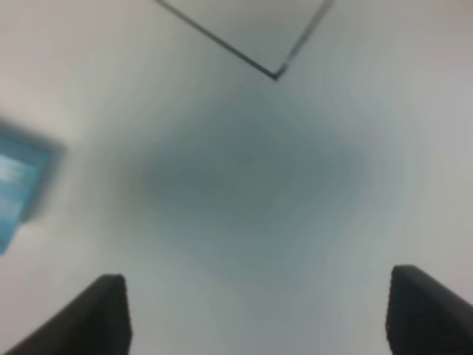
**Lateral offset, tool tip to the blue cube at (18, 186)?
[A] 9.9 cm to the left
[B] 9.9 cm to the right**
[A]

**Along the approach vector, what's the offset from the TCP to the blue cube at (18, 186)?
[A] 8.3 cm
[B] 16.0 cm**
[A]

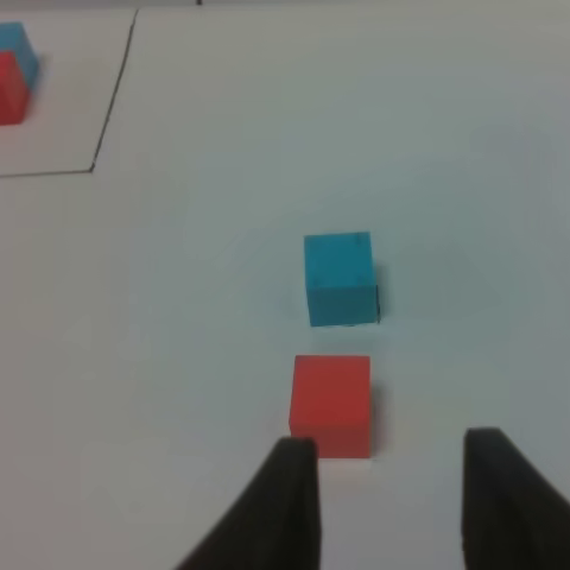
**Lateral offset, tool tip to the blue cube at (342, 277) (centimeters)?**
1.1 cm to the left.

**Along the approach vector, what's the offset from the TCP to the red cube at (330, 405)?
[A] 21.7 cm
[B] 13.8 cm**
[A]

